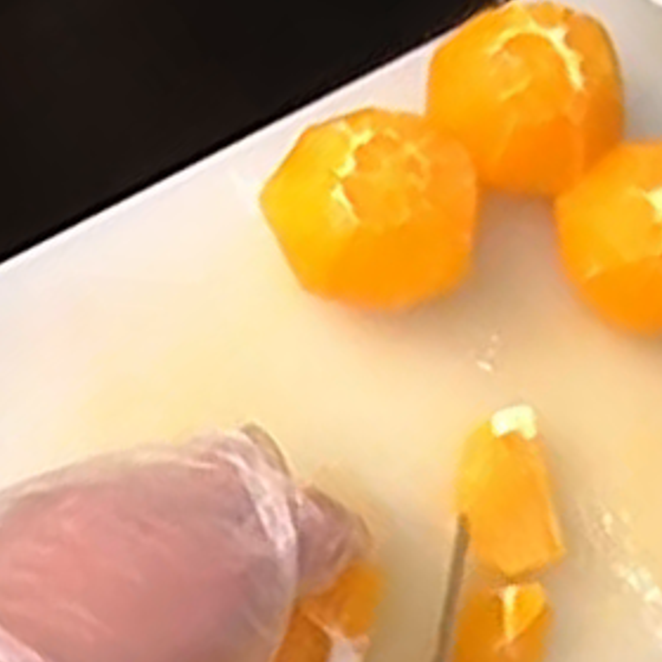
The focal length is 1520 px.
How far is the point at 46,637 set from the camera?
0.37 m

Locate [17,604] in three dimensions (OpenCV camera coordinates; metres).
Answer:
(-0.073, 0.064, 0.372)

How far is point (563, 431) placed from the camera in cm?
49.4

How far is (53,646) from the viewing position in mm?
368

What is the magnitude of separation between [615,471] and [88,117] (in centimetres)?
25.4

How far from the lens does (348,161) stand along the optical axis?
461 millimetres

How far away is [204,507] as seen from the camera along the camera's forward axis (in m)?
0.41

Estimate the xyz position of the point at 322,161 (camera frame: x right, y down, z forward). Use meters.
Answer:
(-0.002, -0.051, 0.461)

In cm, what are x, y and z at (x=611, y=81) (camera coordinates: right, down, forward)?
(9.0, -8.0, 48.0)

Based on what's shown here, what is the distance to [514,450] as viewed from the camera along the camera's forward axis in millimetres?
467

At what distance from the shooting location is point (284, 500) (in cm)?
41.0

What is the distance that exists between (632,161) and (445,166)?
0.06 m

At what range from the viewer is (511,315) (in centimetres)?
49.9

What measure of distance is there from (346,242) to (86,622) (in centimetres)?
14.1

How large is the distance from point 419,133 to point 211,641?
6.60 inches

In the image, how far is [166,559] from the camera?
0.39 metres

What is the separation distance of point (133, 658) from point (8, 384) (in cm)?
14.2
